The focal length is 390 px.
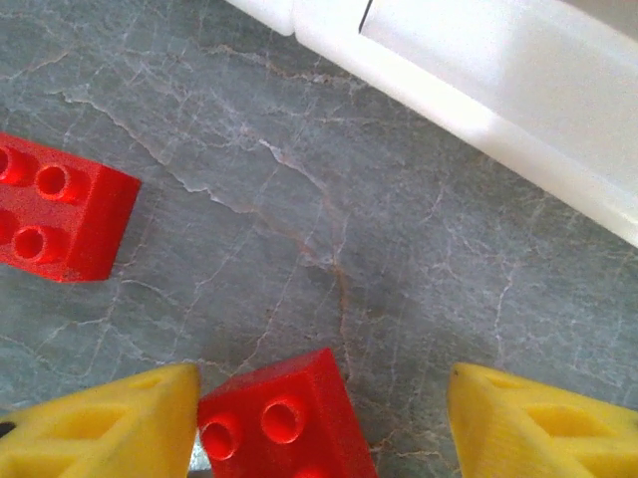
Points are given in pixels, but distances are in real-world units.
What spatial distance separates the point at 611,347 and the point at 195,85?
13.9cm

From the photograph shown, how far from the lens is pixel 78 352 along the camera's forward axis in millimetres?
114

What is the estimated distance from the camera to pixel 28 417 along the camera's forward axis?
0.066m

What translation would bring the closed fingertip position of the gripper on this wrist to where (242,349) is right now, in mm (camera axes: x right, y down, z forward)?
(-23, -3, 17)

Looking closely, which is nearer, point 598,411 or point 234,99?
point 598,411

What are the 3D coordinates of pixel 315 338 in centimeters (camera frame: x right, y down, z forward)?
(-0.2, 2.9, 10.9)

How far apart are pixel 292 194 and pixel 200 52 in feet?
0.174

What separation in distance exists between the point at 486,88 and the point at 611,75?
1.9 cm

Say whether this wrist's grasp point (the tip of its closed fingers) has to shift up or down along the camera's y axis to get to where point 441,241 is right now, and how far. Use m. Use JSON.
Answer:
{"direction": "up", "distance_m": 0.034}

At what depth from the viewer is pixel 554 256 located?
0.347 ft

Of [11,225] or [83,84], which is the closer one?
[11,225]

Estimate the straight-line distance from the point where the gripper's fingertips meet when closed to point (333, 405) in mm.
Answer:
6

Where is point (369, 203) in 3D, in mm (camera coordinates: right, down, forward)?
(13, -9, 111)

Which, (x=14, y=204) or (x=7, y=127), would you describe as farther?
(x=7, y=127)

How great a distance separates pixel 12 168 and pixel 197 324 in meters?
0.061

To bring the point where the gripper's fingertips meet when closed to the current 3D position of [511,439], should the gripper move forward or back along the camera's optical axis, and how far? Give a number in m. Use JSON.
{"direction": "back", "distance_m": 0.029}

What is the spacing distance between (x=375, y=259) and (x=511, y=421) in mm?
54

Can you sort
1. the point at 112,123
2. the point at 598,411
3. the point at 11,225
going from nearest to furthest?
the point at 598,411
the point at 11,225
the point at 112,123

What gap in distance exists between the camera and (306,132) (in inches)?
4.48

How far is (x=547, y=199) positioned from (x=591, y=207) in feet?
0.106

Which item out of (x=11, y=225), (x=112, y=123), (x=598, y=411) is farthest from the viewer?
(x=112, y=123)

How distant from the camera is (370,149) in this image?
11.2 centimetres

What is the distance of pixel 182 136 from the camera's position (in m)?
0.117

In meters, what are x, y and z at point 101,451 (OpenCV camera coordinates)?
(-0.032, 0.032, 0.056)

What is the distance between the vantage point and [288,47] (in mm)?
116

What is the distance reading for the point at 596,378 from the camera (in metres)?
0.102

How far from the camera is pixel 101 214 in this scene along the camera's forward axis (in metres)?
0.103
